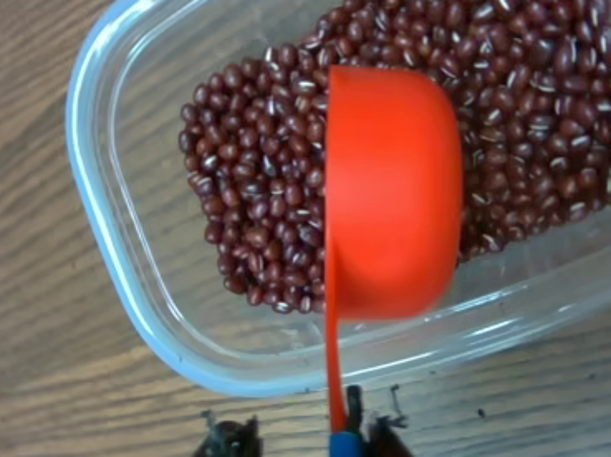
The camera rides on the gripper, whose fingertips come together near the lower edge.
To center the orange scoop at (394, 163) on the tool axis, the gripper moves 1.8 centimetres right and 3.9 centimetres up.
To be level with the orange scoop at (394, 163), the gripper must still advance 4.7 centimetres.
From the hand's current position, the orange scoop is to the right.
